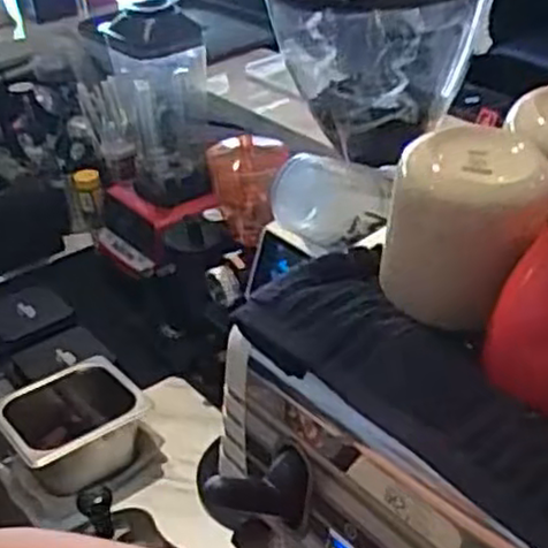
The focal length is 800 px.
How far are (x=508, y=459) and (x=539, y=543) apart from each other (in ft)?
0.138

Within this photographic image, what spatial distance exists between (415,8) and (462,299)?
0.387 metres

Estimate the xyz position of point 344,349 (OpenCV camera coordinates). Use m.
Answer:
(0.037, 0.040, 0.419)

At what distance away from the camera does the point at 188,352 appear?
122.3 cm

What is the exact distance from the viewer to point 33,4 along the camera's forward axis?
1.808 meters

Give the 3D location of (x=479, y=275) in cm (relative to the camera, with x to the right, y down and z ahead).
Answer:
(10.8, 0.2, 42.2)

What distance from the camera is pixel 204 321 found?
46.60 inches

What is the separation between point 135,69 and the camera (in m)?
1.255

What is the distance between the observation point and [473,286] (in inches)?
16.88

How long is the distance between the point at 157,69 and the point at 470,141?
0.902 m

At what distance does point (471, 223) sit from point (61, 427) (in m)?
0.808

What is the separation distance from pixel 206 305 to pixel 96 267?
39.2 centimetres

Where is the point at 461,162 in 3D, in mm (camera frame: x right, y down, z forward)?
(97, -56, 424)

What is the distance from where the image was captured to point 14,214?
1600mm

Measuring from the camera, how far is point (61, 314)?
1.343 metres

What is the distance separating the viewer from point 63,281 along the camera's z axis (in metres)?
1.477

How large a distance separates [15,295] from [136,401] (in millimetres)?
470

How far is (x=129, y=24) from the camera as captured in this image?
125.0 centimetres
